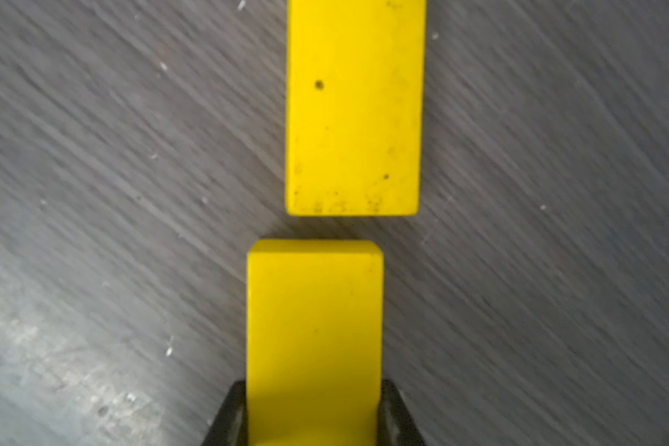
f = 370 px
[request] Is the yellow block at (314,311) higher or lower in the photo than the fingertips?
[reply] higher
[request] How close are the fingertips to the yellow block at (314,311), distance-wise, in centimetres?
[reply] 2.9 cm
